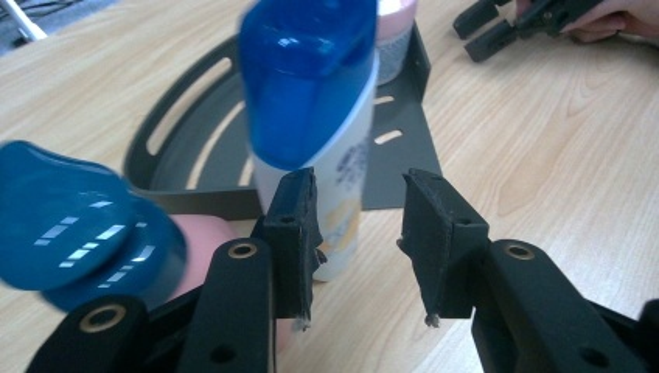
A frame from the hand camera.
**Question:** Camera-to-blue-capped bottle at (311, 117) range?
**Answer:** About 117 millimetres.

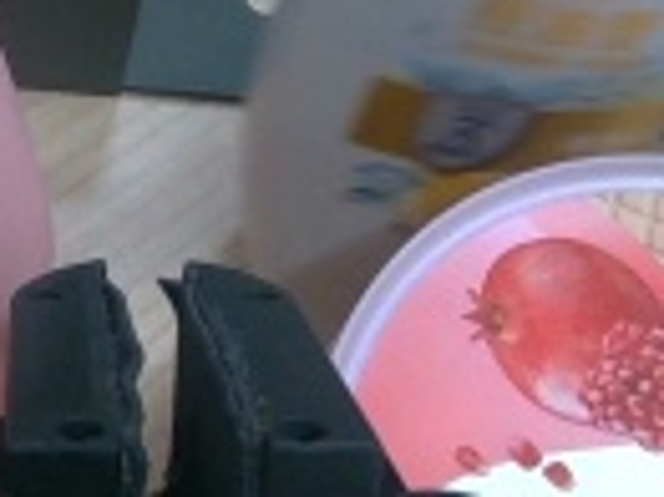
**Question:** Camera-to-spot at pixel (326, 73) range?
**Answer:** About 151 millimetres.

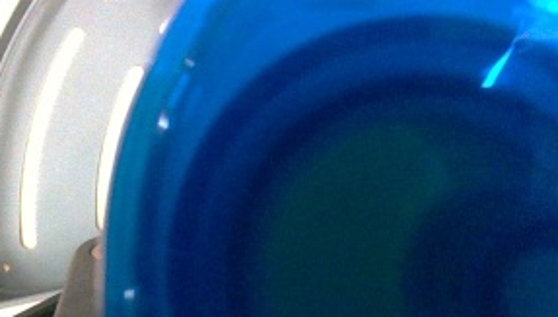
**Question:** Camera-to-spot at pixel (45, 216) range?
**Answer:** About 208 millimetres.

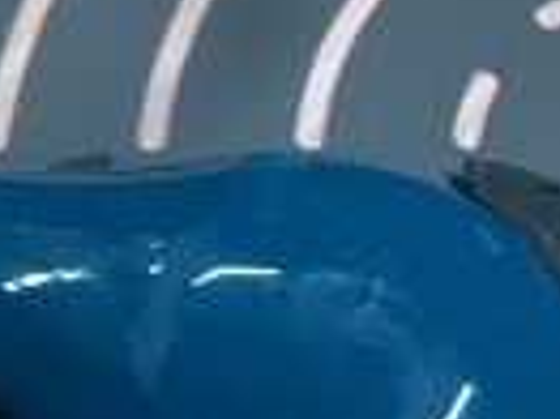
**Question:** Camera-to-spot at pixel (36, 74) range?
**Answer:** About 240 millimetres.

